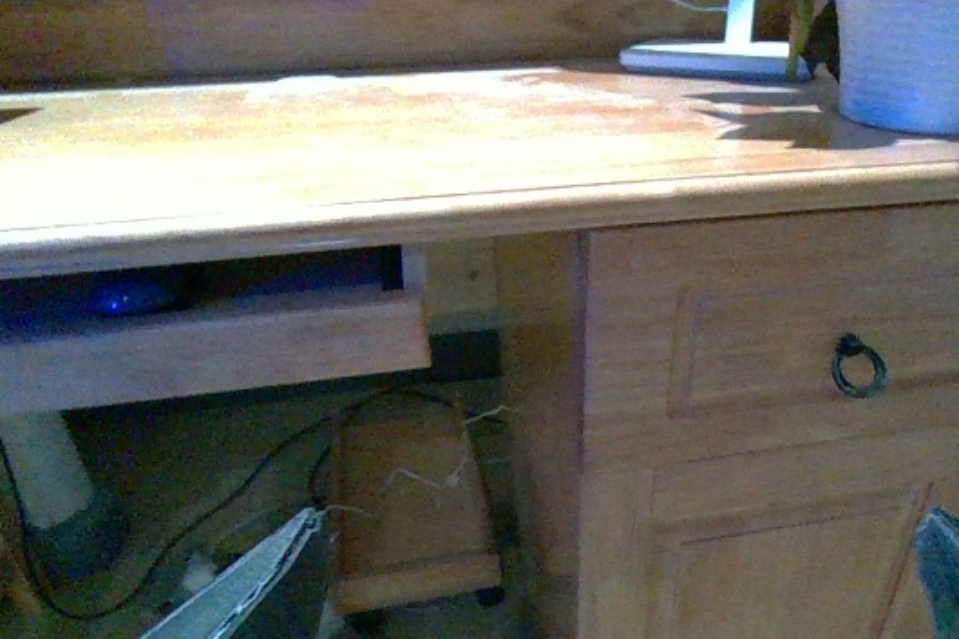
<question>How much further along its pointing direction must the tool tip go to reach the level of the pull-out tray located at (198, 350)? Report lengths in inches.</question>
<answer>~11 in</answer>
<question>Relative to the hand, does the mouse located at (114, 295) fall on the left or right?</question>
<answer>left</answer>
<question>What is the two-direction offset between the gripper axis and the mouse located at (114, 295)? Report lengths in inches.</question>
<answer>10 in left and 3 in down</answer>
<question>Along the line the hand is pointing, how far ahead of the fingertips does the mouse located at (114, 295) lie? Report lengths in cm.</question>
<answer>~28 cm</answer>
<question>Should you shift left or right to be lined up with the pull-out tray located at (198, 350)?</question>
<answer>left</answer>
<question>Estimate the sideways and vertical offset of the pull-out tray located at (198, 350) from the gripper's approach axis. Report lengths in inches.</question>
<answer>8 in left and 5 in down</answer>
